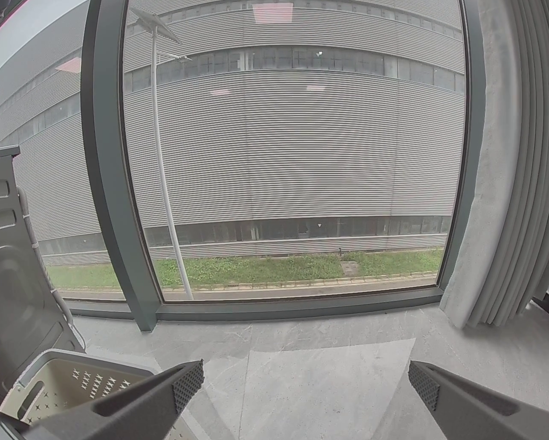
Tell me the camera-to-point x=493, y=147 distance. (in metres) 0.538
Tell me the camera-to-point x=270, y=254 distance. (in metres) 0.935
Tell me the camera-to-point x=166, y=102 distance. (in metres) 0.770
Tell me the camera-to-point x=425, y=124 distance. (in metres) 0.765
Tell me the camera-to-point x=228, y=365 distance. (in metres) 0.700
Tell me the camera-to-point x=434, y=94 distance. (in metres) 0.725
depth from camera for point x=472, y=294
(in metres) 0.631
